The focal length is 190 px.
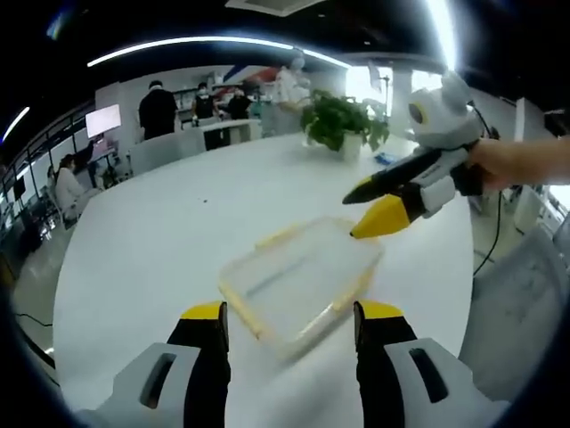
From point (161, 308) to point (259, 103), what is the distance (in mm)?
3874

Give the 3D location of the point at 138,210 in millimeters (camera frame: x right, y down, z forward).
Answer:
(-440, -13, 418)

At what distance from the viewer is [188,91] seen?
305.4cm

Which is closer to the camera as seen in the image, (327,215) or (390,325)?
(390,325)

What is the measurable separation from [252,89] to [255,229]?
3.854 meters

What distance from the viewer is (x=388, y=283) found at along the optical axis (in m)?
0.232

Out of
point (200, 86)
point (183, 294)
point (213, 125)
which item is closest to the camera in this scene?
point (183, 294)

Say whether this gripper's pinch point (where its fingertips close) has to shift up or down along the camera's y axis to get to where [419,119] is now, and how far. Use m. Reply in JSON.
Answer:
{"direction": "up", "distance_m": 0.148}

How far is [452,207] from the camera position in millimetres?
414

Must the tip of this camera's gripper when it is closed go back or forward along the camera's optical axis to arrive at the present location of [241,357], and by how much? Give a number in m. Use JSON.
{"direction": "forward", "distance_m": 0.031}

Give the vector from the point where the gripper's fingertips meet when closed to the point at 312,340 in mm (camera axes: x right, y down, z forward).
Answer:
(26, 86, 50)

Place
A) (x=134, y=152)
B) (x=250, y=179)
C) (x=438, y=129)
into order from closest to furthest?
(x=438, y=129) < (x=250, y=179) < (x=134, y=152)

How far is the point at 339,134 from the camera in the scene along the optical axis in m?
0.659

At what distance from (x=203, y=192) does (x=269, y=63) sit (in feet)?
17.351

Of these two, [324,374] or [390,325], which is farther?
[324,374]

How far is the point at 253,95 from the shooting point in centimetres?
325.3

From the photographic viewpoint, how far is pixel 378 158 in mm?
741

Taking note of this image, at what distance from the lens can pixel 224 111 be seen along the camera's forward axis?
383.6 cm

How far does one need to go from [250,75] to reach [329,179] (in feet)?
16.737

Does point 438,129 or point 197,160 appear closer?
point 438,129

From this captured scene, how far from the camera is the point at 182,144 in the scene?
0.846 meters

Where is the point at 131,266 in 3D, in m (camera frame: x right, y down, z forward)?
(-0.296, 0.094, 0.249)

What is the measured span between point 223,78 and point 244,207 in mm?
4853

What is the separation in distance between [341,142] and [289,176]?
0.920ft

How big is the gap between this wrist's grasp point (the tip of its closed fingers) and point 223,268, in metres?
0.175

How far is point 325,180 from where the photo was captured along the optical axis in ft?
1.792

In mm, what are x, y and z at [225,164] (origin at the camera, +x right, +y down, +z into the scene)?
(-260, -204, 711)
